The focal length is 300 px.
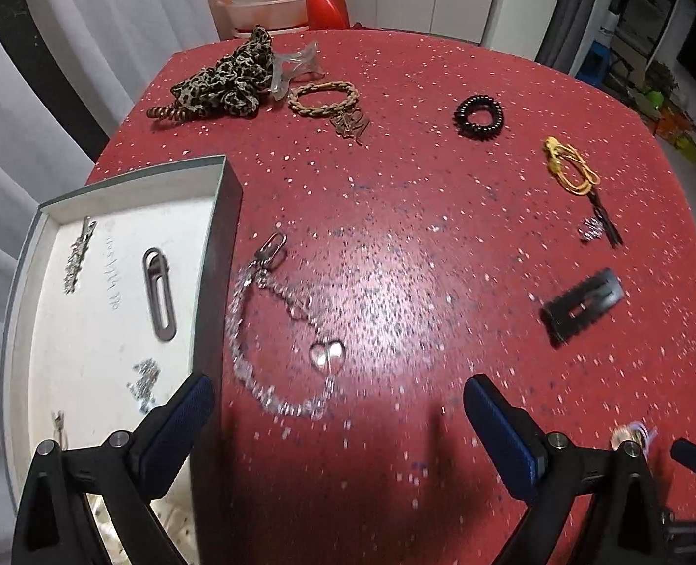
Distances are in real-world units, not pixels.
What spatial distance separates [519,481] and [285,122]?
0.261m

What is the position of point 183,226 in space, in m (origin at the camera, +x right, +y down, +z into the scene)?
(-0.109, -0.038, 0.179)

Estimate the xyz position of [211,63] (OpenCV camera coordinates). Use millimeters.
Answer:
(-165, -273, 274)

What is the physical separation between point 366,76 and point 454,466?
320mm

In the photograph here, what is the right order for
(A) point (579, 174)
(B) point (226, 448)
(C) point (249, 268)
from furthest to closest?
1. (A) point (579, 174)
2. (C) point (249, 268)
3. (B) point (226, 448)

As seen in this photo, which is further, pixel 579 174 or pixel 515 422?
pixel 579 174

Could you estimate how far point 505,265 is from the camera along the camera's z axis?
17.2 cm

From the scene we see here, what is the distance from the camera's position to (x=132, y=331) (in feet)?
0.503

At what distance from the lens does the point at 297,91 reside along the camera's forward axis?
224 mm

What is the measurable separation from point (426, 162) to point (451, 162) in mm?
20

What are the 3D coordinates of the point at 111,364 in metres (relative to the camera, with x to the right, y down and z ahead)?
(-0.150, 0.052, 0.145)

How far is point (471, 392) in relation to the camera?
10.3 cm

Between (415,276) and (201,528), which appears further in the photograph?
(415,276)

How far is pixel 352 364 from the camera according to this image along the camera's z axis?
0.501 feet

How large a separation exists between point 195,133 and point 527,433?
29.5 centimetres

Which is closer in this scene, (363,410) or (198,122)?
(363,410)

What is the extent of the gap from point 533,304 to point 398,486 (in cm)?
13.1

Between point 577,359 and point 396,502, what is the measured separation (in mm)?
141

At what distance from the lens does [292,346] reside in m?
0.156

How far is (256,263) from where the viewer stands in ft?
0.564

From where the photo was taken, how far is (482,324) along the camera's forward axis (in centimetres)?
16.0

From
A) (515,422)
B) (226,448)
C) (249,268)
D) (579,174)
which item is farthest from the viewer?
(579,174)

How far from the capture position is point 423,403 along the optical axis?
0.145 m
